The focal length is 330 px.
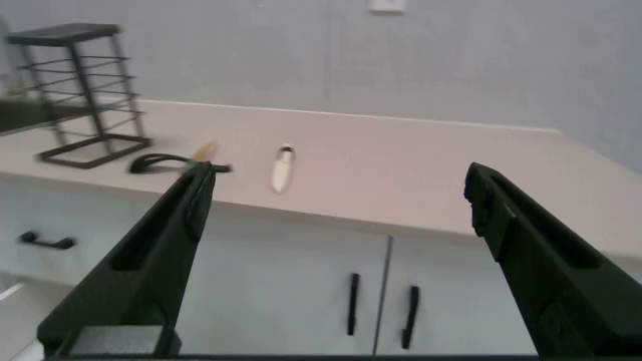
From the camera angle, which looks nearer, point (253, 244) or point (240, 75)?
point (253, 244)

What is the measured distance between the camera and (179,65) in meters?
1.034

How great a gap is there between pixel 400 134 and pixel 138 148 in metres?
0.546

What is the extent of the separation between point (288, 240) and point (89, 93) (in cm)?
38.5

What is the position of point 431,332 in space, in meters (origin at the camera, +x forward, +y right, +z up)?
(0.433, 0.147, -0.200)

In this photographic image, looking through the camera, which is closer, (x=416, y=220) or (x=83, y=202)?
(x=416, y=220)

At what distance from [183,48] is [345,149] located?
68.4 centimetres

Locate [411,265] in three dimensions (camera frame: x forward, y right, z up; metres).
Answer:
(0.395, 0.110, -0.101)

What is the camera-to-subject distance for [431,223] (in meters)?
0.408

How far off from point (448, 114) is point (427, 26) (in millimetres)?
236

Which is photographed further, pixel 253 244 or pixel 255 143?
pixel 255 143

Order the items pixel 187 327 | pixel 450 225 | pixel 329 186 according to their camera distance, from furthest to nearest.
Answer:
pixel 187 327 → pixel 329 186 → pixel 450 225

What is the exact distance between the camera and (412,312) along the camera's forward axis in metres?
0.419

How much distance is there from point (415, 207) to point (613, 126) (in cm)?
72.5

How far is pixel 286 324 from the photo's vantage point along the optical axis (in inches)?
19.61

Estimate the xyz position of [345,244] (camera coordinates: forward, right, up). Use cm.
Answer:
(40.5, 3.1, -7.8)

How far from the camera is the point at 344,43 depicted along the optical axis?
880 mm

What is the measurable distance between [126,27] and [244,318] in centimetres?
98.2

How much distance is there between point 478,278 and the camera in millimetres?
380

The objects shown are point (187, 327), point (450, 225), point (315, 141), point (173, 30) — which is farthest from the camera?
point (173, 30)

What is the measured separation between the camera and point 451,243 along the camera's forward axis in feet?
1.218

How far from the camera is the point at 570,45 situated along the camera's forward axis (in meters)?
0.756

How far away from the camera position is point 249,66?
97.9 centimetres
